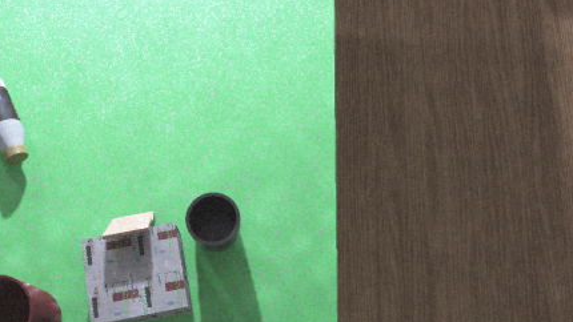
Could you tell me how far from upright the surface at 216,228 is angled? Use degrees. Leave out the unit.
90

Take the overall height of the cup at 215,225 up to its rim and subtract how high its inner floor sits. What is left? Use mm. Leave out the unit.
62

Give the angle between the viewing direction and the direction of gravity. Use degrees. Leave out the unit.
20

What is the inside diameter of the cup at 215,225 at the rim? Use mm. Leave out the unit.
60

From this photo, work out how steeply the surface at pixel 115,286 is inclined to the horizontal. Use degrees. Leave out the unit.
0

